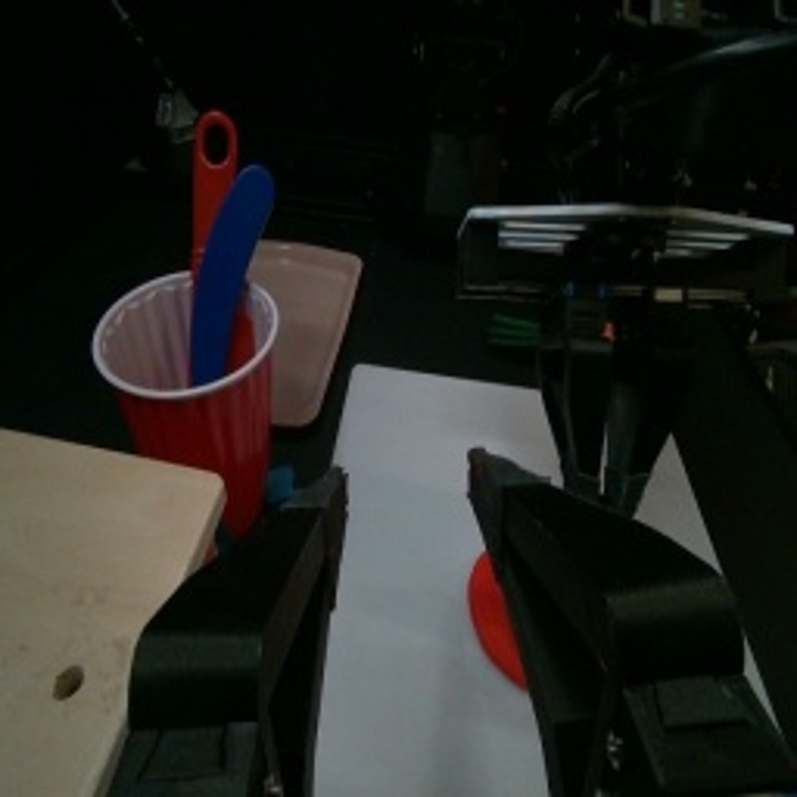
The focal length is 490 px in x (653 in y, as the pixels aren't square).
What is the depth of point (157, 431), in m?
0.249
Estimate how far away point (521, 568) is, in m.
0.120
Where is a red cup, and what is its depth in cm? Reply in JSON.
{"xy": [138, 347], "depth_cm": 28.2}
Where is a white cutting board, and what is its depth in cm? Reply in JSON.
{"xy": [412, 705], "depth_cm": 25.7}
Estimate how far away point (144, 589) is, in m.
0.175
